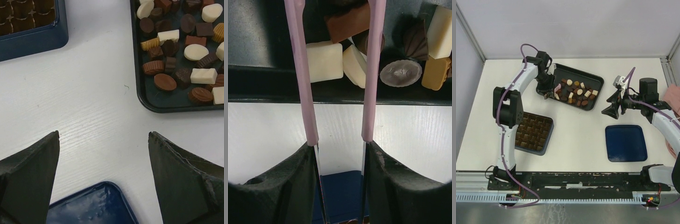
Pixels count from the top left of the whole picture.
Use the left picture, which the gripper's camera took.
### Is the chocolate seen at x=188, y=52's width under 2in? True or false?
True

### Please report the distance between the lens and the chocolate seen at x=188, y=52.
Around 331mm

